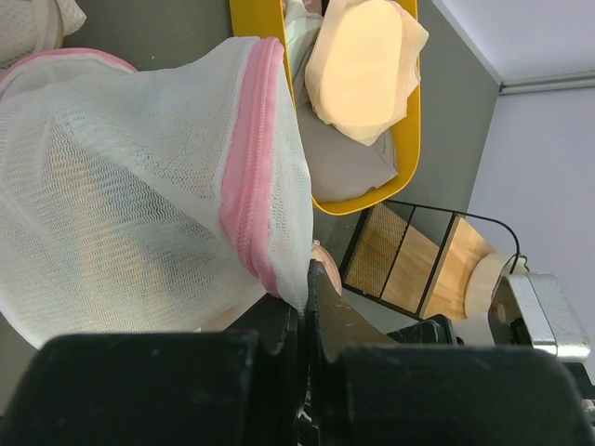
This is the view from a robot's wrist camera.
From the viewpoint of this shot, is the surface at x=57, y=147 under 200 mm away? Yes.
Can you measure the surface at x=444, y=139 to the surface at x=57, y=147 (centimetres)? Approximately 75.1 cm.
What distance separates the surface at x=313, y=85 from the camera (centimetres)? Approximately 37.5 cm.
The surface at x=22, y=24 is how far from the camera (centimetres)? Approximately 27.8 cm.
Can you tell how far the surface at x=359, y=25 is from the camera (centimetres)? Approximately 36.5 cm.
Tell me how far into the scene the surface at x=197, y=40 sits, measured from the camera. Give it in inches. Approximately 15.5 in.
